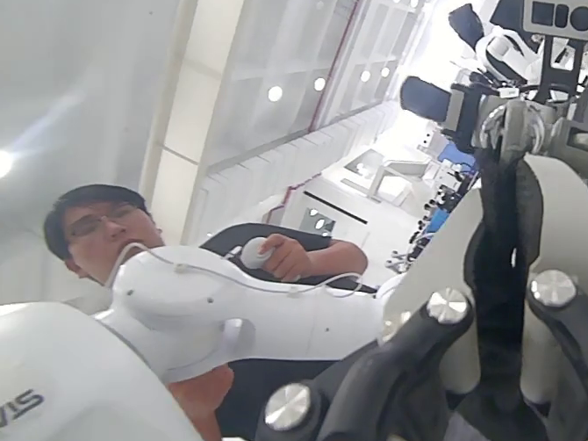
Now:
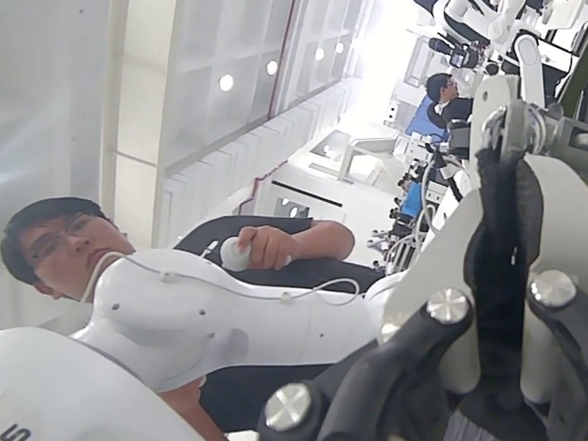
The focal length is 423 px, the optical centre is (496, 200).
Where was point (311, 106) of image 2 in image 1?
[350, 124]
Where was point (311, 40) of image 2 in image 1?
[359, 62]
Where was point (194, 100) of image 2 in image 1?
[242, 107]
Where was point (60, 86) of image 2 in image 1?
[121, 79]
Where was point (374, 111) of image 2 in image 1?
[410, 135]
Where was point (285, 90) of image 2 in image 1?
[329, 107]
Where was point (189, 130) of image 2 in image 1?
[233, 134]
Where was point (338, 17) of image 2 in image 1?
[387, 43]
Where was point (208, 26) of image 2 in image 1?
[265, 40]
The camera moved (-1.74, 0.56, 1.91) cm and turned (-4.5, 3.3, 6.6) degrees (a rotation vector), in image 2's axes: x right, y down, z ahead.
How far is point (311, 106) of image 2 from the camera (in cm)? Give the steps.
Same point in image 1: (350, 124)
Lens distortion: small
Corrected for the turn = (350, 124) rotated by (4.5, -3.3, -6.6) degrees = (309, 107)
Shift in x = 309 - 311 = -2 px, too small to triangulate
Depth by eye ≈ 619.8 cm
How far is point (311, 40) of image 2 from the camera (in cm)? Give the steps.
Same point in image 1: (359, 62)
Lens distortion: small
Corrected for the turn = (359, 62) rotated by (4.5, -3.3, -6.6) degrees = (309, 40)
Shift in x = 309 - 311 = -2 px, too small to triangulate
Depth by eye ≈ 620.6 cm
